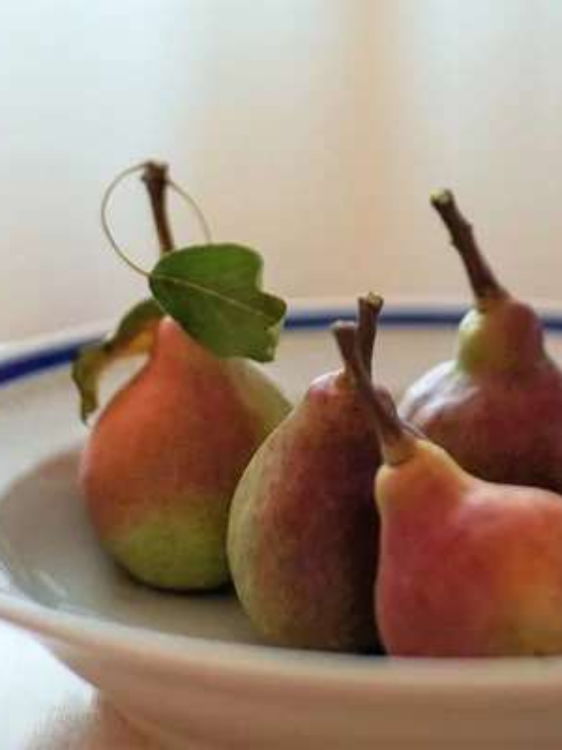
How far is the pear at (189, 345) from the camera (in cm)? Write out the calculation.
Edge pixels: (189, 197), (127, 574)
Actual size ≈ 12.8 cm
Apparent size = √((189 − 127)² + (574 − 197)²) = 382 px
Focal length ≈ 1310 px
Distance = focal length × actual size / apparent size = 1310 × 12.8 / 382 = 43.9 cm
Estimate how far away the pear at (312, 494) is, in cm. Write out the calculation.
Edge pixels: (330, 372), (325, 652)
Actual size ≈ 7.6 cm
Apparent size = √((330 − 325)² + (652 − 372)²) = 280 px
Distance = focal length × actual size / apparent size = 1310 × 7.6 / 280 = 35.6 cm
